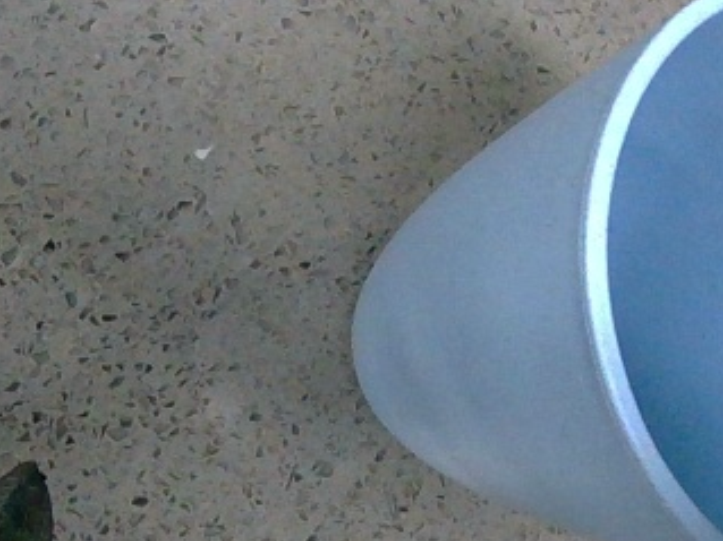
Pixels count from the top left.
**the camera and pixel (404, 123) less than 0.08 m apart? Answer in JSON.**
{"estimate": false}

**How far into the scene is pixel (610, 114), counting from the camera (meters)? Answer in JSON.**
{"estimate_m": 0.10}

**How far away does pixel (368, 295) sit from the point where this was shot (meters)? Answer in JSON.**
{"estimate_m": 0.18}

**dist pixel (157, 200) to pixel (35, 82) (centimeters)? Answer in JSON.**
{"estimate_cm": 3}

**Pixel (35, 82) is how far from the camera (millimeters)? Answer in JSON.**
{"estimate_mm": 177}

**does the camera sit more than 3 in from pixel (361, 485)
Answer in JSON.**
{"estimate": true}

